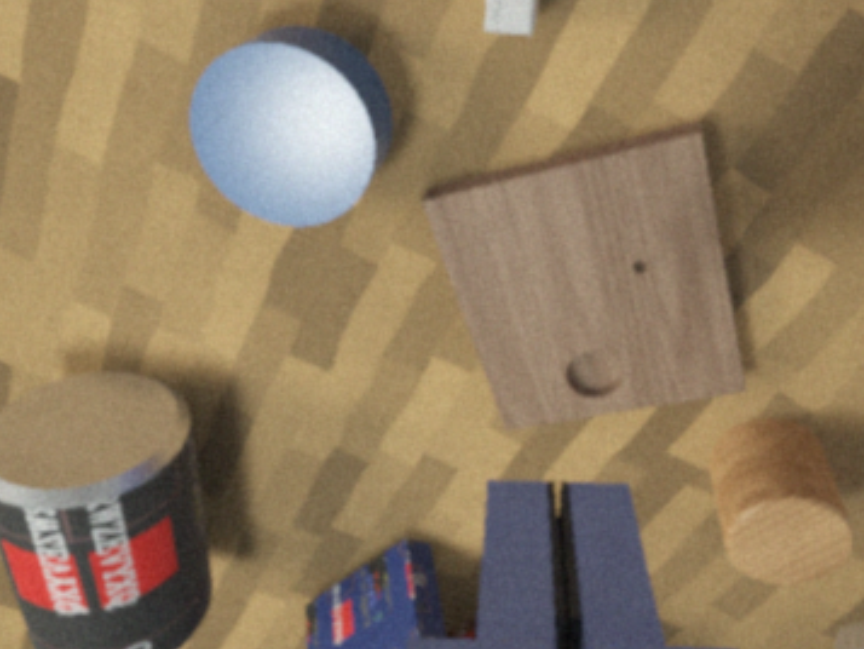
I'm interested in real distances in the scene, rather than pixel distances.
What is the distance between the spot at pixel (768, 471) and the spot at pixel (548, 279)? 10.4 cm
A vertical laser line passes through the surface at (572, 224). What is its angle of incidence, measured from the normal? 0 deg
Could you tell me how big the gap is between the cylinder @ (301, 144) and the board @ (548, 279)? 1.7 cm
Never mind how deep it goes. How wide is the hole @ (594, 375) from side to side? 2.1 cm
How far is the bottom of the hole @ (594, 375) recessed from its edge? 0.6 cm
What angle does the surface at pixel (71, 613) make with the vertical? 82 deg
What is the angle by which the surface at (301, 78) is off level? 0 deg
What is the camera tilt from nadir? 34 deg
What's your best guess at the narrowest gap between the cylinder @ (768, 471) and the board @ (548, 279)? 2.2 cm
